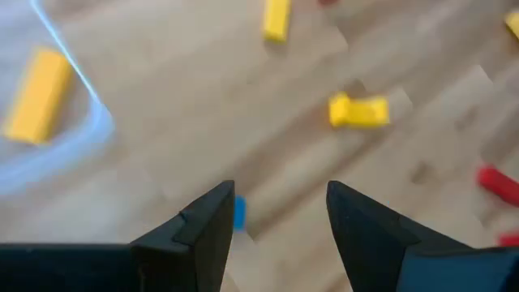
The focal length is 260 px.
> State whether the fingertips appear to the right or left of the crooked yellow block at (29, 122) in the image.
right
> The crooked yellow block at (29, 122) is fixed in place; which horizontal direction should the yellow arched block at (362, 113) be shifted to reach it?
left
